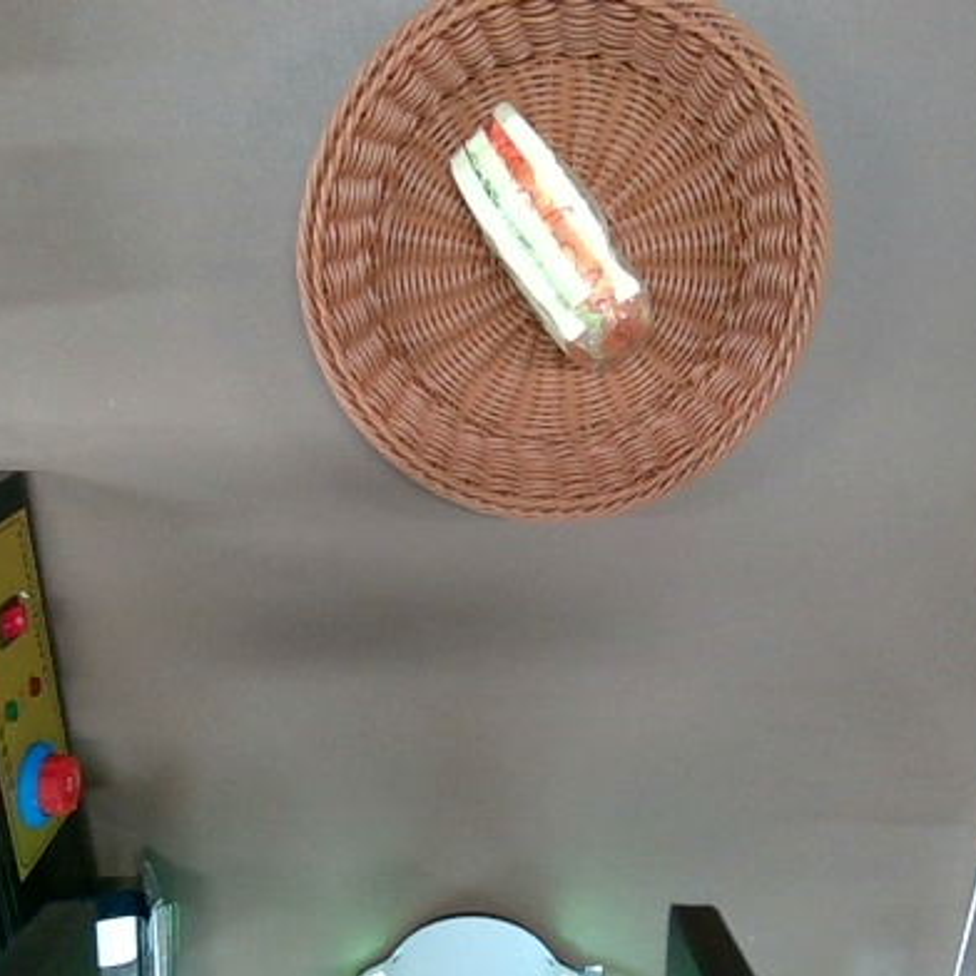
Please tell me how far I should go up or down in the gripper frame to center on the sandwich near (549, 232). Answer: 19.4 centimeters up
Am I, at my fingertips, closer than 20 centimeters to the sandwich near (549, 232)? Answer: no
